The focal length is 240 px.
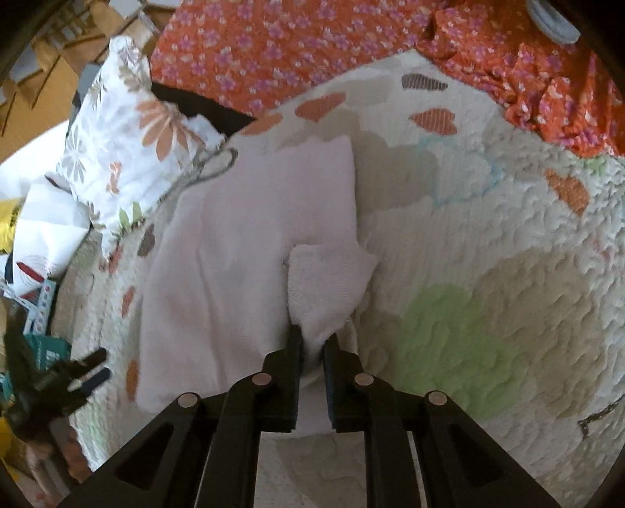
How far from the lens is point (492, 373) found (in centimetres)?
10.3

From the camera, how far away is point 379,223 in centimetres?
19.2

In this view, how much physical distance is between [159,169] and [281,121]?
0.260 meters

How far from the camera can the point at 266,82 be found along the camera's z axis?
14.85 inches

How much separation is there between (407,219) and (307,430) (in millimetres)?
174

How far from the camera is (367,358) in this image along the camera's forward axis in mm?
145

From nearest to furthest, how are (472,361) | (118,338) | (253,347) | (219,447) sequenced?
(219,447) → (472,361) → (253,347) → (118,338)

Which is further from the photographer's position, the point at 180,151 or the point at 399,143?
the point at 180,151

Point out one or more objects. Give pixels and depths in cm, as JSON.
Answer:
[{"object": "white terry cloth", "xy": [250, 250], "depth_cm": 19.5}, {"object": "heart-patterned quilt", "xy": [488, 254], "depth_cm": 13.9}]

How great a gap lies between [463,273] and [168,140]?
502 mm

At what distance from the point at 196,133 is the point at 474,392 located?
0.558 meters

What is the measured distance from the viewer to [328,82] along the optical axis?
0.356 meters

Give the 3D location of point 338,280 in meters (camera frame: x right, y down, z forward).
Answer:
(0.017, 0.007, 0.139)

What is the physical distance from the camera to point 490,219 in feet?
0.486

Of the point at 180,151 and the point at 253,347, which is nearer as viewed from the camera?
the point at 253,347

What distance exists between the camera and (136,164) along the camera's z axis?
359 mm

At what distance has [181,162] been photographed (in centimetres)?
39.7

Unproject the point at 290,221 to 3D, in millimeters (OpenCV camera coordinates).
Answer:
(-15, -39, 197)
